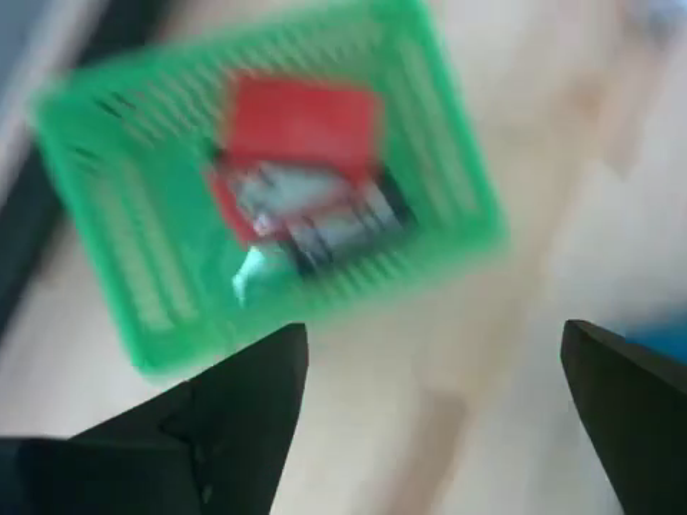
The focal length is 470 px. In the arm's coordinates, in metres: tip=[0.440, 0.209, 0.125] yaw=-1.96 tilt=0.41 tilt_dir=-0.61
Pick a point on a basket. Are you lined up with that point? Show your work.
Basket: at (130, 115)
Spot straight below the gripper: (396, 311)
Error right in the image ≈ -0.114 m
Error up in the image ≈ 0.084 m
Image right, in the arm's axes = (cos(yaw), sin(yaw)) = (cos(-1.96), sin(-1.96)) = (-0.379, -0.925)
Image up, in the arm's axes = (-sin(yaw), cos(yaw)) = (0.925, -0.379)
Move = error right × image right + error up × image up = -0.114 × (-0.379, -0.925) + 0.084 × (0.925, -0.379) = (0.121, 0.074) m
Target = tip + move = (0.440, 0.209) + (0.121, 0.074) = (0.561, 0.283) m
Distance to move = √(0.121² + 0.074²) = 0.142 m
Lined up (within 0.02 m)? 0.142 ≥ 0.02, so no
